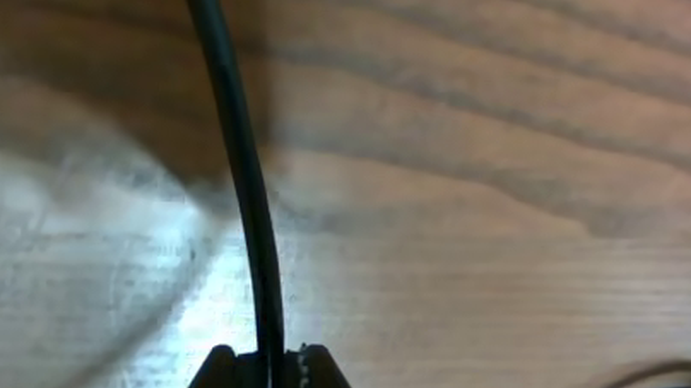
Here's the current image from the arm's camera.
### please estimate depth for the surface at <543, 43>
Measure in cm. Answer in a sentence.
Seen from the camera, the surface at <543, 43> lies at a depth of 12.1 cm.

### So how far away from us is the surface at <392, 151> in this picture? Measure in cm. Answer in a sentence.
The image puts the surface at <392, 151> at a depth of 12.2 cm.

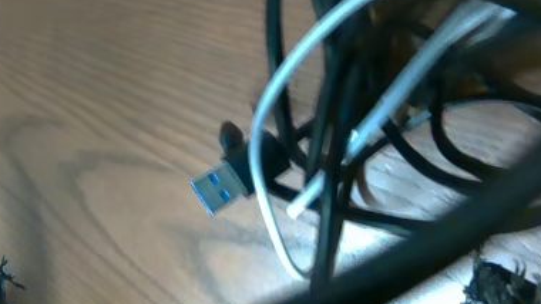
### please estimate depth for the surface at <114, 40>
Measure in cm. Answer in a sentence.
Seen from the camera, the surface at <114, 40> lies at a depth of 27.6 cm.

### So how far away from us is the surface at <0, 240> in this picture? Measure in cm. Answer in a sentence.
The image puts the surface at <0, 240> at a depth of 37.4 cm.

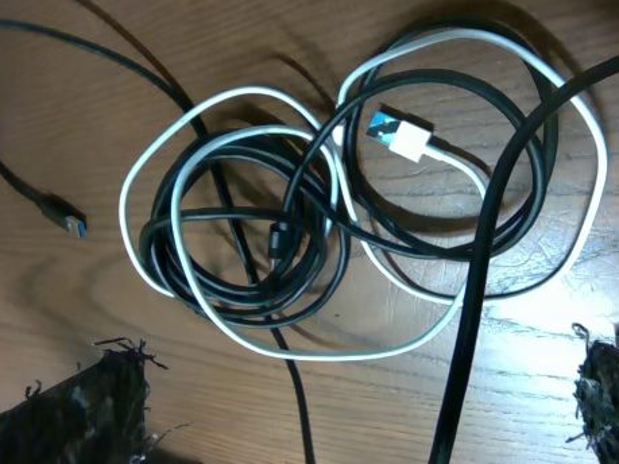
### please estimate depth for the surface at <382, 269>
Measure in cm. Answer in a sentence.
Seen from the camera, the surface at <382, 269> lies at a depth of 21.1 cm.

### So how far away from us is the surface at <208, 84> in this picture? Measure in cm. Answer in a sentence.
The image puts the surface at <208, 84> at a depth of 22.8 cm.

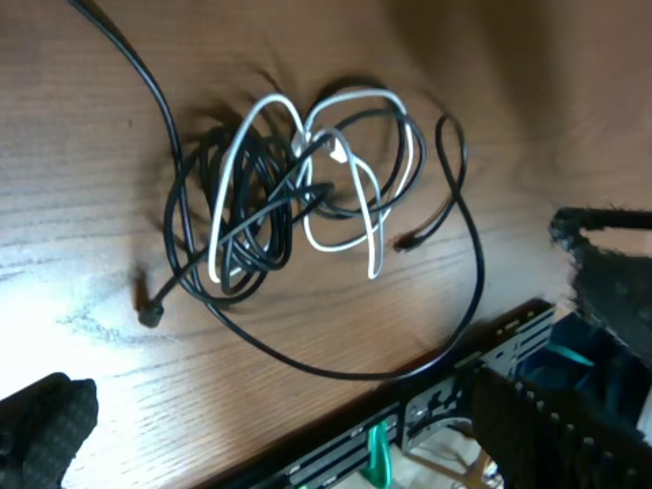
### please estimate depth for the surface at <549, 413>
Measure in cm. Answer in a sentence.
Seen from the camera, the surface at <549, 413> lies at a depth of 8.2 cm.

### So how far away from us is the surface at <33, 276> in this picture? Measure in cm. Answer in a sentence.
The image puts the surface at <33, 276> at a depth of 20.8 cm.

